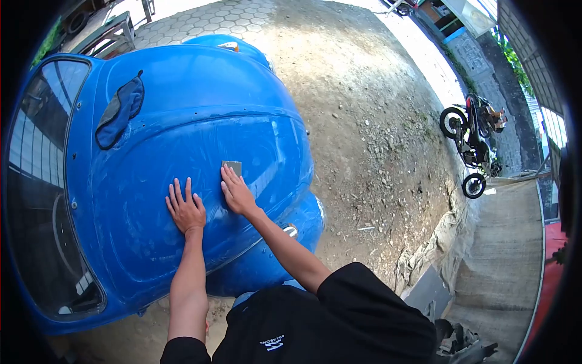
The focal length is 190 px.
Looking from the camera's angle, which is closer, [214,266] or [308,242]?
[214,266]

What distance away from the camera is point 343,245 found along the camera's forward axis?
1.616 meters

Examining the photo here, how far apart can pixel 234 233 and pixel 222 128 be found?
34.3 centimetres

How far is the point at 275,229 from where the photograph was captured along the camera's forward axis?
18.08 inches

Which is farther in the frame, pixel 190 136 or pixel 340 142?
pixel 340 142

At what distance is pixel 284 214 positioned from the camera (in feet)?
2.428

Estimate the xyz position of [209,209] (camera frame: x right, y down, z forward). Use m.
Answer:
(-0.240, 0.060, 0.521)

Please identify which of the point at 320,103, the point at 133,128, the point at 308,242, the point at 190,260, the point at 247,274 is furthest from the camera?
the point at 320,103

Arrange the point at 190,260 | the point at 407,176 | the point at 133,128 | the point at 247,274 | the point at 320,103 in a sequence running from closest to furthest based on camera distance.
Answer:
1. the point at 190,260
2. the point at 133,128
3. the point at 247,274
4. the point at 320,103
5. the point at 407,176

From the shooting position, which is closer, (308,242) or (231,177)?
(231,177)

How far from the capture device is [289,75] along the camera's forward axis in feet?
5.257

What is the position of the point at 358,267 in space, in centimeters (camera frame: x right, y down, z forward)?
(13.2, 15.0, 31.8)

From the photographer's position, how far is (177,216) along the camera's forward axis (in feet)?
1.474

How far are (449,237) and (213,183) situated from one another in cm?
311.0

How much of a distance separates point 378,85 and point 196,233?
2564 millimetres

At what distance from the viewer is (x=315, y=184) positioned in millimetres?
1611

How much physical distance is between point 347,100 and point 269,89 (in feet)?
4.195

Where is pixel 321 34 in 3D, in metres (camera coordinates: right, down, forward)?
(0.427, -2.029, 1.789)

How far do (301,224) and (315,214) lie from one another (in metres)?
0.103

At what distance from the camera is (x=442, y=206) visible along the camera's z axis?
212.1 cm

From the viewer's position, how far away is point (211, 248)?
0.528 meters

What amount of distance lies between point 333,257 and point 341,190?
619 mm

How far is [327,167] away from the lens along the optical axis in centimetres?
166.4
